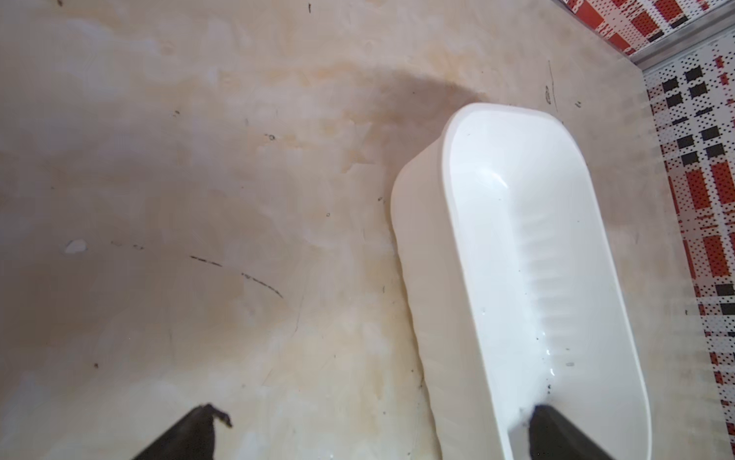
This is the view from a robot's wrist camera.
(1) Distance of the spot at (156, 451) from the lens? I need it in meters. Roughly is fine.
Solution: 0.07 meters, roughly.
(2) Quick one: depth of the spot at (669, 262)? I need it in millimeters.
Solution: It's 499 millimeters away.
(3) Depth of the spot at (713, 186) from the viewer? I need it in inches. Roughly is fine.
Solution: The spot at (713, 186) sits about 22 inches away.
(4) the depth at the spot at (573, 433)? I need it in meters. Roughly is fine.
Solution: Estimated at 0.08 meters.
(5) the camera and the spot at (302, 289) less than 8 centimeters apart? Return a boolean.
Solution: false
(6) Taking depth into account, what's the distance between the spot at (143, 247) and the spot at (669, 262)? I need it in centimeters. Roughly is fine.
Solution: Best guess: 66 centimeters.
